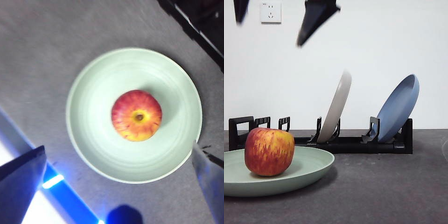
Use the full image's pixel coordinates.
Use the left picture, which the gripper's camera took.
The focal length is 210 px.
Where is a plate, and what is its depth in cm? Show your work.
Location: (95, 93)
Opposite edges: (103, 175), (163, 55)
Apparent size = √((163 - 103)² + (175 - 55)²) = 134 px
Physical size ≈ 19.8 cm
Distance = focal length × physical size / apparent size = 210 × 19.8 / 134 = 31.0 cm
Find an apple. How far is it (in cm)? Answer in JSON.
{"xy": [136, 115], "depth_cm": 26.6}
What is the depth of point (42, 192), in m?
0.345
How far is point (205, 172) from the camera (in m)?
0.114
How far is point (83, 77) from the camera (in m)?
0.314
